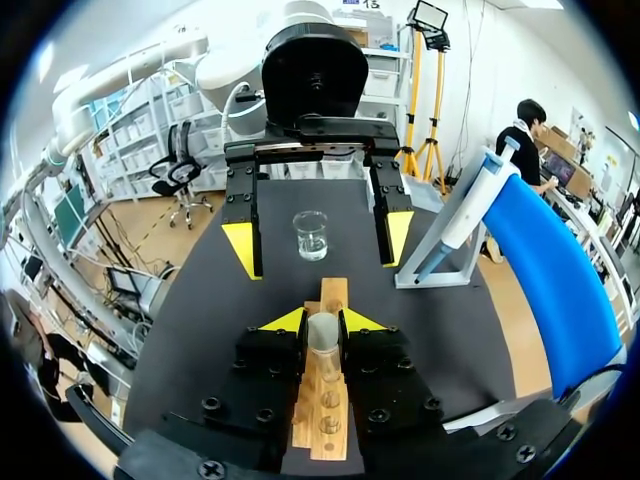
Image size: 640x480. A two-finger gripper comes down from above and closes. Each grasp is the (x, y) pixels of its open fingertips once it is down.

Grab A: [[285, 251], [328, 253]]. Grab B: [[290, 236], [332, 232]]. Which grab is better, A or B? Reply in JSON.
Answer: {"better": "B", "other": "misses"}

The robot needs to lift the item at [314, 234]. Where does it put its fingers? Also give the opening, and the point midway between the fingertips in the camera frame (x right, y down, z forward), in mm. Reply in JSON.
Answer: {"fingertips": [[290, 236], [332, 231]], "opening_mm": 84, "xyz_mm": [-25, 1, 415]}

